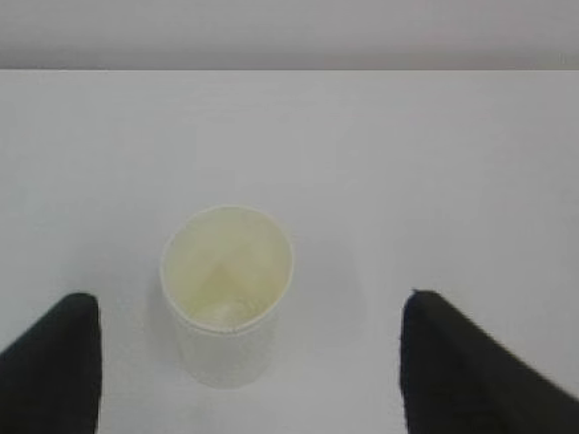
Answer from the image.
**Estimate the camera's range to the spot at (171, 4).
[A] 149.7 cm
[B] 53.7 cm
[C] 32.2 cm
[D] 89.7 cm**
B

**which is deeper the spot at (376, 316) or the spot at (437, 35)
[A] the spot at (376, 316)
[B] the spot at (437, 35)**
B

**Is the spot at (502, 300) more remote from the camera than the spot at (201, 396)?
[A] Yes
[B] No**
A

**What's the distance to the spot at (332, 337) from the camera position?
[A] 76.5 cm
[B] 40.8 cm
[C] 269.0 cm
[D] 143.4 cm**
B

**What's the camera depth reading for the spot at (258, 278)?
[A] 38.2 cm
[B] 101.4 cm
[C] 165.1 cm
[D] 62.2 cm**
A

